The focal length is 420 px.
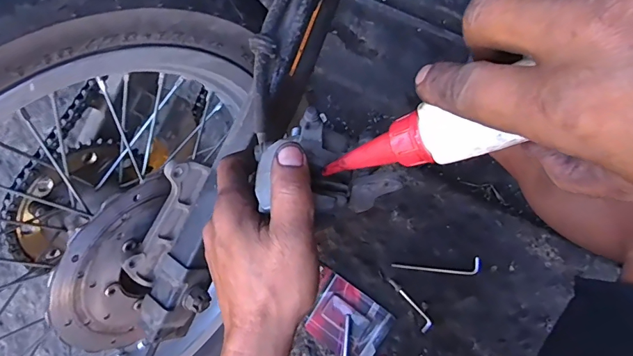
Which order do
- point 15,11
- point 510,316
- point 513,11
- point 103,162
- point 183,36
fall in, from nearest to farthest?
point 513,11 → point 15,11 → point 183,36 → point 103,162 → point 510,316

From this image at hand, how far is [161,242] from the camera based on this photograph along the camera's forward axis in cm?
41.5

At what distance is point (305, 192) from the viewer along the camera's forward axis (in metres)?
0.253

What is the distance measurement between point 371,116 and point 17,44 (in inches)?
25.56

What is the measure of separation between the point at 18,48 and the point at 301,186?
0.201 m

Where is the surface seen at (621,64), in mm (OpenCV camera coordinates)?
(80, -30, 109)

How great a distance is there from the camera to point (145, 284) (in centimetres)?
41.6

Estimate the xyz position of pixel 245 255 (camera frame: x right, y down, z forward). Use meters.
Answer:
(-0.043, 0.047, 0.253)

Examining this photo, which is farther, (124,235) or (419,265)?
(419,265)

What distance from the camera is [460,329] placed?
2.257 ft

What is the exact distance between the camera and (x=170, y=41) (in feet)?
1.183

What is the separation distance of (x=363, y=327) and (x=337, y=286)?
0.077 m

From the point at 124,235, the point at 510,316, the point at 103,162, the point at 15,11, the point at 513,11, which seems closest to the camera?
the point at 513,11

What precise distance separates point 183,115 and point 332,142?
1.010 ft

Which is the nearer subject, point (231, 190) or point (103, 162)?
point (231, 190)

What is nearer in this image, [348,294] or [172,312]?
[172,312]

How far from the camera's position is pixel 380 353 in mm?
690

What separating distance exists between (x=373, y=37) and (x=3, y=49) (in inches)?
26.65

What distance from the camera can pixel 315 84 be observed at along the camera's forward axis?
0.840 metres

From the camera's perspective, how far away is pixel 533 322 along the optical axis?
68.5 cm

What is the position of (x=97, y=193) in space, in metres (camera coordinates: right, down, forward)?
(-0.250, 0.018, 0.478)

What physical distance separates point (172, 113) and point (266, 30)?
206mm

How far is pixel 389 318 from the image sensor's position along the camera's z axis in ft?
2.293
